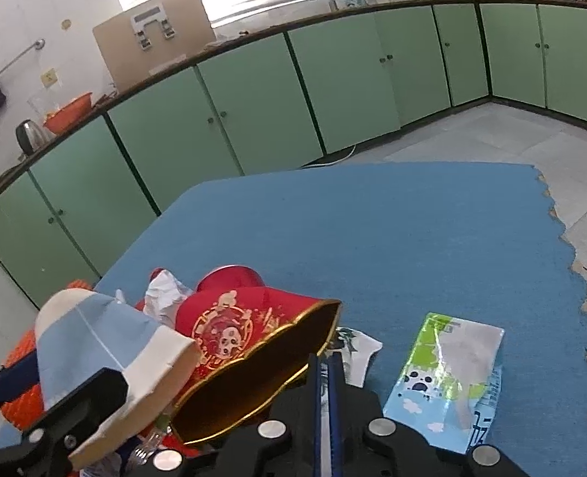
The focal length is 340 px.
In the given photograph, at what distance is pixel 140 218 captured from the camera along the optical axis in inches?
58.73

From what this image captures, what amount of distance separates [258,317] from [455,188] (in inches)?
10.60

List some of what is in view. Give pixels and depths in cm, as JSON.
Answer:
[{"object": "mat", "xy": [375, 232], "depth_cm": 31.1}, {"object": "blue milk pouch", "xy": [452, 379], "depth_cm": 14.4}, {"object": "flattened green-and-white carton", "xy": [356, 346], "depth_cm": 18.0}, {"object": "red paper bowl", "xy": [244, 330], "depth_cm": 15.2}]

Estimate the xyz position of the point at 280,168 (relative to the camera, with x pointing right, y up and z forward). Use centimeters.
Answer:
(-6.9, 35.5, 167.5)

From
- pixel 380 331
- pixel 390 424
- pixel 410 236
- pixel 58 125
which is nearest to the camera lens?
pixel 390 424

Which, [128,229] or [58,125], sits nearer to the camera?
[58,125]

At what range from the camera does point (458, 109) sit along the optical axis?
1931 mm

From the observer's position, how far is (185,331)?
0.169 meters

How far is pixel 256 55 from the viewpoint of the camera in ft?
4.527

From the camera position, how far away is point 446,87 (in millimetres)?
1809

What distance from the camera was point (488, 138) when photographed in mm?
1526

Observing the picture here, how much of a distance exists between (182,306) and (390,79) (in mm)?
1840

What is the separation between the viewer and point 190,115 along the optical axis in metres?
1.396

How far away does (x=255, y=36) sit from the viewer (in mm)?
1339

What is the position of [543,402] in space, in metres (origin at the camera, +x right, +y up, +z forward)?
(0.138, -0.088, 0.131)

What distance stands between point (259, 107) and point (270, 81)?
0.440ft

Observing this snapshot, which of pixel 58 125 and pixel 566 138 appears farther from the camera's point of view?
pixel 566 138

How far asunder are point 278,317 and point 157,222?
1.497 ft
